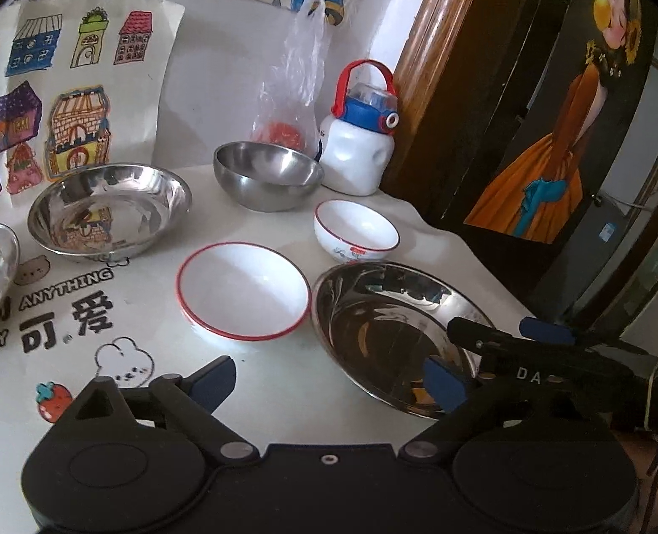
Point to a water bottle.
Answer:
[360,154]

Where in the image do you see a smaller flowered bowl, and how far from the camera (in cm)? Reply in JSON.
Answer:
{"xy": [356, 232], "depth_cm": 34.2}

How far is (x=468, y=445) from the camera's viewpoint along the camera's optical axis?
0.055 meters

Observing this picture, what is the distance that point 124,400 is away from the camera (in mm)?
69

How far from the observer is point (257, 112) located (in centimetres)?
40.9

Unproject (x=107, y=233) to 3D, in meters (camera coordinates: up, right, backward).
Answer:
(0.033, -0.199, -0.232)

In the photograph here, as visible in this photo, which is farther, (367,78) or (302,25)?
(367,78)

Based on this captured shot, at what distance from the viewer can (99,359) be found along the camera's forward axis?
0.156m

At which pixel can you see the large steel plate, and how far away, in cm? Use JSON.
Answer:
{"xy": [394, 330], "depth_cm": 25.7}

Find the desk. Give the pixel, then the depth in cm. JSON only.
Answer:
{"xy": [284, 394], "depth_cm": 18.8}

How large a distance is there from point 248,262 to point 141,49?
281 mm

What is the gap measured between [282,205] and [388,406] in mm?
225

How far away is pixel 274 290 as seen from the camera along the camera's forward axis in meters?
0.226

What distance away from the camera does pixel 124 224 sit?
0.247 m

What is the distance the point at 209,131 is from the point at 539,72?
73.4 cm

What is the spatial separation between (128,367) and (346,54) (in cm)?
52.9

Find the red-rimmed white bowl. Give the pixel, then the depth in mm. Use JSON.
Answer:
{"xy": [242, 288], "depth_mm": 237}

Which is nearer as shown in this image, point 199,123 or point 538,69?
point 199,123

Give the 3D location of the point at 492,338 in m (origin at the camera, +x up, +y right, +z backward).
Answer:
(-0.042, 0.100, -0.171)

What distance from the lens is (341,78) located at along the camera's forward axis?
0.373 metres

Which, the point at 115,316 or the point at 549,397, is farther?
the point at 115,316

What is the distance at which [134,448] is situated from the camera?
0.164 feet
